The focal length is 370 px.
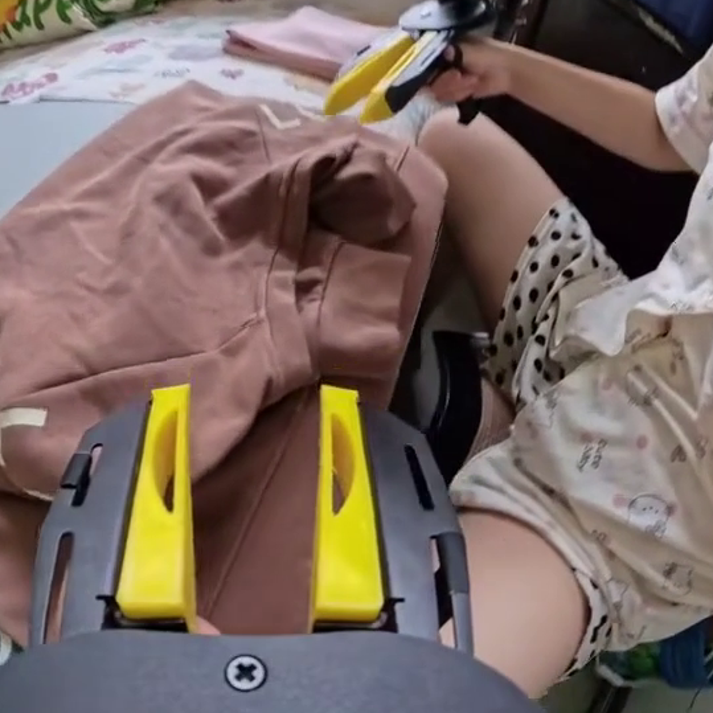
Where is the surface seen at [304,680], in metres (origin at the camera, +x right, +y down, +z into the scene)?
(-0.004, 0.047, 0.041)

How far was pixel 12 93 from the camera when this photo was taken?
521 millimetres

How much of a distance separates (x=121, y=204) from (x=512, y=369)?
0.594 meters

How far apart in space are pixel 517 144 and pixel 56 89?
3.144 ft

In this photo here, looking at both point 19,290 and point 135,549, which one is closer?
point 135,549

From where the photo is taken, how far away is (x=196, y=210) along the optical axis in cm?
34.2

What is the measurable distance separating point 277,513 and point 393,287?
0.693 ft

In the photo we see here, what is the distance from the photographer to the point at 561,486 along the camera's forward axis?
34.5 cm

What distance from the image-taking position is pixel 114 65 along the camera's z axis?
0.612 metres

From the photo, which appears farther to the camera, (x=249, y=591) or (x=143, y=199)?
(x=143, y=199)

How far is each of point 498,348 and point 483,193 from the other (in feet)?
0.795

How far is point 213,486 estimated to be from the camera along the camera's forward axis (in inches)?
9.20

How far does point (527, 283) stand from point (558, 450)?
0.266 meters

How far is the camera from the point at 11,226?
304 millimetres

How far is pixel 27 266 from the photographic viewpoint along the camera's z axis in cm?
28.6

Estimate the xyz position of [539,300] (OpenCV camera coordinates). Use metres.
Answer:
(0.270, -0.081, 0.523)

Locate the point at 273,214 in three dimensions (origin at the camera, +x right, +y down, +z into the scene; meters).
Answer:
(-0.074, -0.136, 0.334)

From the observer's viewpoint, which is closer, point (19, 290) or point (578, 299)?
point (19, 290)

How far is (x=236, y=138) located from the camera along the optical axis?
1.404 feet

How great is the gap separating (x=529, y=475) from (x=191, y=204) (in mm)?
466

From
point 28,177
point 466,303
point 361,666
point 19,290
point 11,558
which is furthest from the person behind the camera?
point 466,303

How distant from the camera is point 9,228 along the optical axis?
30.3 cm

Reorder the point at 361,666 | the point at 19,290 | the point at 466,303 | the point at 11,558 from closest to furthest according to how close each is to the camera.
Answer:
the point at 361,666
the point at 11,558
the point at 19,290
the point at 466,303
